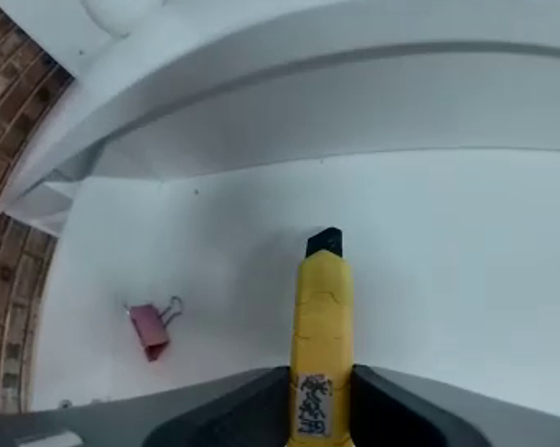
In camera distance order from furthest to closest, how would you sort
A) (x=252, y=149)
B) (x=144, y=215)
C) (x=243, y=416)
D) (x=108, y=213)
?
(x=144, y=215), (x=108, y=213), (x=252, y=149), (x=243, y=416)

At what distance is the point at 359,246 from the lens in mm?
154

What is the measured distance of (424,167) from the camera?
0.155 meters

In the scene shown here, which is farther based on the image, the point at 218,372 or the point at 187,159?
the point at 187,159

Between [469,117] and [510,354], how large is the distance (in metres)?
0.145

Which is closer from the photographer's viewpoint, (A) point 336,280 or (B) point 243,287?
(A) point 336,280

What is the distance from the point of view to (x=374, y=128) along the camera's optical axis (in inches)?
6.09

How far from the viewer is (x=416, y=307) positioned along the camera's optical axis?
123 millimetres

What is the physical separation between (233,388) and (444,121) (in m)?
0.182

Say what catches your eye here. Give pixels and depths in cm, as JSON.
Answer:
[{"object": "yellow utility knife", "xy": [321, 390], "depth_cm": 9.0}, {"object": "drawer floor", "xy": [541, 275], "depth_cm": 9.5}]

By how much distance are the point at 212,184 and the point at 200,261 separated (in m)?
0.077

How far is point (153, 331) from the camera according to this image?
0.612 ft

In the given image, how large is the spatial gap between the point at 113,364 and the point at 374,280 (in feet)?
0.842

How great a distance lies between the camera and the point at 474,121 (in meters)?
0.123

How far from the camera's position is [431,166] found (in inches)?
6.03

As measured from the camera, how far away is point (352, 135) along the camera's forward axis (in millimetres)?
165

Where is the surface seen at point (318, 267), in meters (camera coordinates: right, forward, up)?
(0.018, 0.113, -0.021)

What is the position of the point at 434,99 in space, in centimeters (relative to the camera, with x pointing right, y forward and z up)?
(8.7, 12.0, 7.5)
